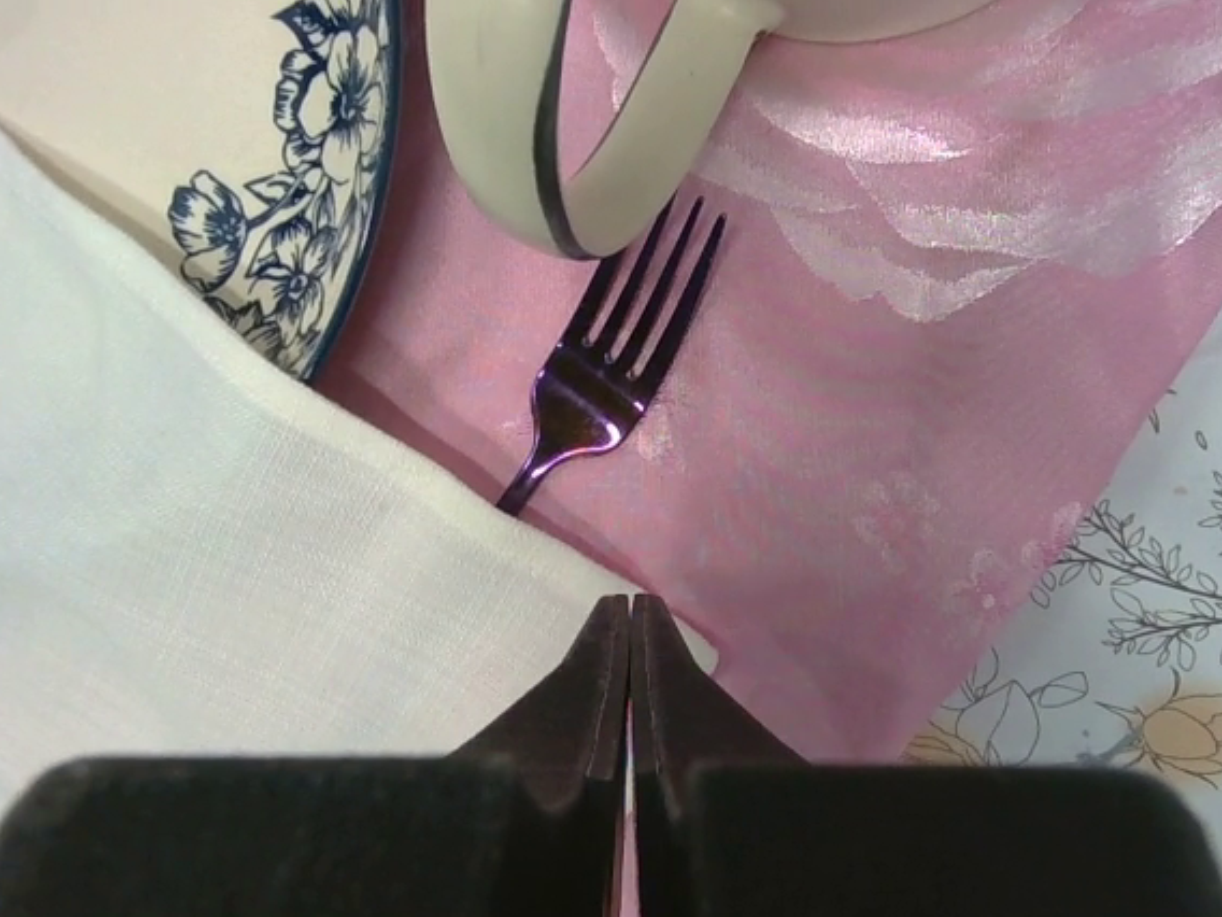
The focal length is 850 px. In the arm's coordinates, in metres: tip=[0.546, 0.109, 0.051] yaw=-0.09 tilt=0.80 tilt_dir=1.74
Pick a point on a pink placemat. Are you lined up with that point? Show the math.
Pink placemat: pixel (999, 214)
Going straight down, the gripper lands at: (669, 586)
Error right in the image: about 0.061 m
Error up in the image: about 0.071 m
Image right, in the arm's axes = (cos(yaw), sin(yaw)) = (cos(-0.09), sin(-0.09)) = (0.996, -0.090)
Image up, in the arm's axes = (-sin(yaw), cos(yaw)) = (0.090, 0.996)
Move = error right * image right + error up * image up = 0.061 * (0.996, -0.090) + 0.071 * (0.090, 0.996) = (0.067, 0.065) m
New position = tip + move = (0.546, 0.109) + (0.067, 0.065) = (0.613, 0.174) m
Length of the move = sqrt(0.067^2 + 0.065^2) = 0.093 m
Lined up (within 0.02 m)? 0.093 >= 0.02, so no
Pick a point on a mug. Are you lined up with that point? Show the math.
Mug: pixel (498, 35)
Going straight down, the gripper lands at: (669, 586)
Error right in the image: about 0.002 m
Error up in the image: about 0.074 m
Image right, in the arm's axes = (cos(yaw), sin(yaw)) = (cos(-0.09), sin(-0.09)) = (0.996, -0.090)
Image up, in the arm's axes = (-sin(yaw), cos(yaw)) = (0.090, 0.996)
Move = error right * image right + error up * image up = 0.002 * (0.996, -0.090) + 0.074 * (0.090, 0.996) = (0.009, 0.074) m
New position = tip + move = (0.546, 0.109) + (0.009, 0.074) = (0.555, 0.183) m
Length of the move = sqrt(0.009^2 + 0.074^2) = 0.075 m
Lined up (within 0.02 m)? 0.075 >= 0.02, so no
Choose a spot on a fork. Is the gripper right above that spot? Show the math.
Fork: pixel (592, 392)
Going straight down, the gripper lands at: (669, 586)
Error right in the image: about -0.017 m
Error up in the image: about 0.041 m
Image right, in the arm's axes = (cos(yaw), sin(yaw)) = (cos(-0.09), sin(-0.09)) = (0.996, -0.090)
Image up, in the arm's axes = (-sin(yaw), cos(yaw)) = (0.090, 0.996)
Move = error right * image right + error up * image up = -0.017 * (0.996, -0.090) + 0.041 * (0.090, 0.996) = (-0.013, 0.042) m
New position = tip + move = (0.546, 0.109) + (-0.013, 0.042) = (0.533, 0.151) m
Length of the move = sqrt((-0.013)^2 + 0.042^2) = 0.044 m
Lined up (within 0.02 m)? 0.044 >= 0.02, so no
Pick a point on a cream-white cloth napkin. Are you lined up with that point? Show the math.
Cream-white cloth napkin: pixel (201, 562)
Going straight down, the gripper lands at: (669, 586)
Error right in the image: about -0.115 m
Error up in the image: about 0.001 m
Image right, in the arm's axes = (cos(yaw), sin(yaw)) = (cos(-0.09), sin(-0.09)) = (0.996, -0.090)
Image up, in the arm's axes = (-sin(yaw), cos(yaw)) = (0.090, 0.996)
Move = error right * image right + error up * image up = -0.115 * (0.996, -0.090) + 0.001 * (0.090, 0.996) = (-0.114, 0.011) m
New position = tip + move = (0.546, 0.109) + (-0.114, 0.011) = (0.432, 0.120) m
Length of the move = sqrt((-0.114)^2 + 0.011^2) = 0.115 m
Lined up (within 0.02 m)? 0.115 >= 0.02, so no
